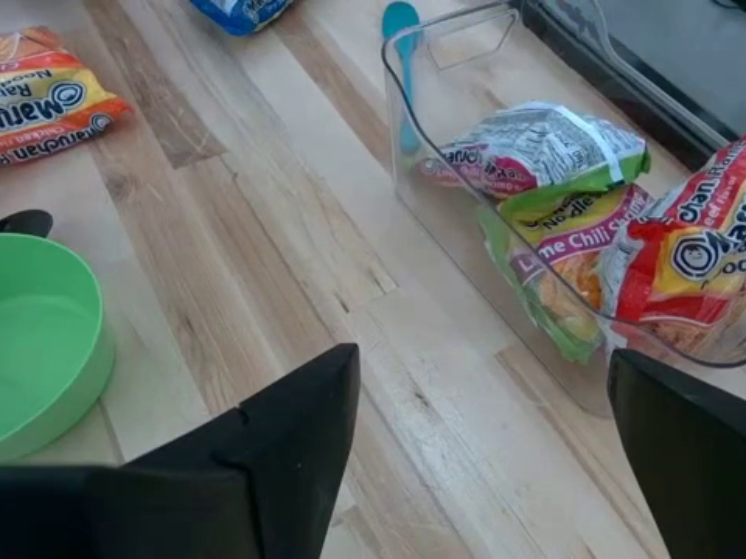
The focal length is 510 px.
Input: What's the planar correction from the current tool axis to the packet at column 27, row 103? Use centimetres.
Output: You'd move 28.6 cm to the left and 5.1 cm up.
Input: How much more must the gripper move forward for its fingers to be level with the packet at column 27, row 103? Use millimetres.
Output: That'd be 258 mm.
